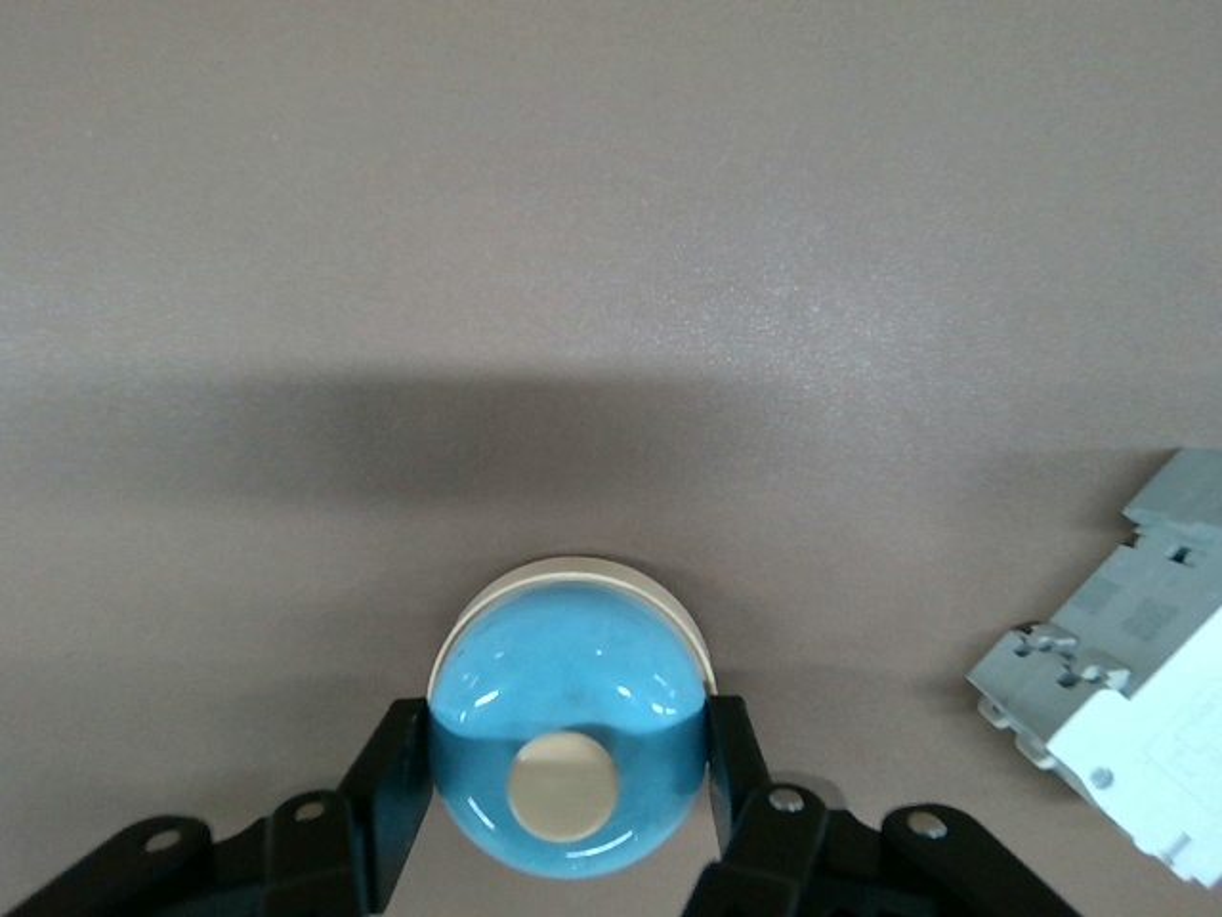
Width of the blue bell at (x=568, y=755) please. Probably around 5.3 centimeters.
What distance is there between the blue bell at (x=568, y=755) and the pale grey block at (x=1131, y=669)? ~10.6 centimeters
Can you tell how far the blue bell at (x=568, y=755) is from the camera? That's 12.8 centimeters.
